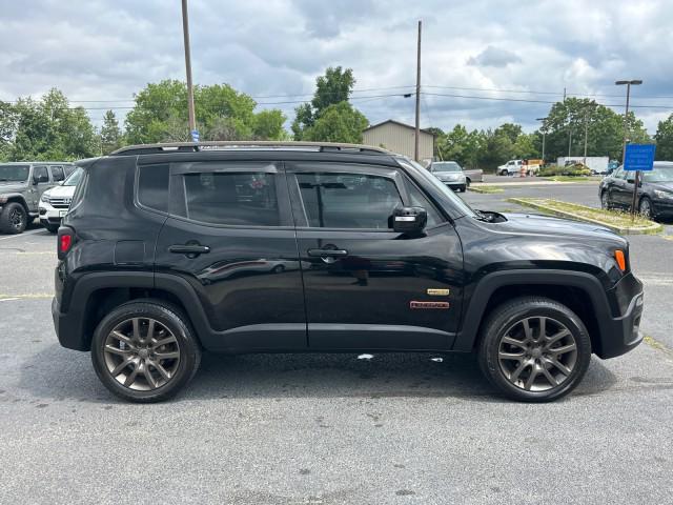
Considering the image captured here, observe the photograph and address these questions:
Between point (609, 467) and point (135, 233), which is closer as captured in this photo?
point (609, 467)

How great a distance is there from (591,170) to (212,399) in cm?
7508

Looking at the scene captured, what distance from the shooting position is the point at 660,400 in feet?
12.4

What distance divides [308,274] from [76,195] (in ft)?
6.10

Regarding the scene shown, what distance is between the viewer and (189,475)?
2941mm

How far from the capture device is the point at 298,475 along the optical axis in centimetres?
293

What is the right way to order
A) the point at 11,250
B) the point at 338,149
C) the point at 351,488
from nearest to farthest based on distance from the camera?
the point at 351,488, the point at 338,149, the point at 11,250

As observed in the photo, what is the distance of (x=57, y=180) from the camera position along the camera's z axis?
1522 centimetres

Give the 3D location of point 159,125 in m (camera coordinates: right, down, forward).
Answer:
(-25.93, -18.54, 78.81)

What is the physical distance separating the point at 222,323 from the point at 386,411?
1289 millimetres

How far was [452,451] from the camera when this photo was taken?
316cm

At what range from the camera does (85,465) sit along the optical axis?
304cm

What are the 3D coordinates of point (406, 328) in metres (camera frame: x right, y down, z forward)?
(0.49, 0.53, 3.74)

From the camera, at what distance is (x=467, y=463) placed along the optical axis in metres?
3.03

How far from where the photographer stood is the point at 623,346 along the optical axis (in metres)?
3.77

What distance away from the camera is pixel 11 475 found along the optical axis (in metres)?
2.95

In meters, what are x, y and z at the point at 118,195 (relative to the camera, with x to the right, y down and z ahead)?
(-1.56, -0.41, 3.86)

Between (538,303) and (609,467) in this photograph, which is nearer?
(609,467)

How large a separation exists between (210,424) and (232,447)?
0.37 meters

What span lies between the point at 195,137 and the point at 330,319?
18.2 m

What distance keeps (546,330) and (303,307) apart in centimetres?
170

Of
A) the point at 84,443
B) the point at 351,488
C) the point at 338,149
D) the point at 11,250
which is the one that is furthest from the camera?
the point at 11,250

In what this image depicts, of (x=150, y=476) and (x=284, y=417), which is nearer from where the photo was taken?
(x=150, y=476)
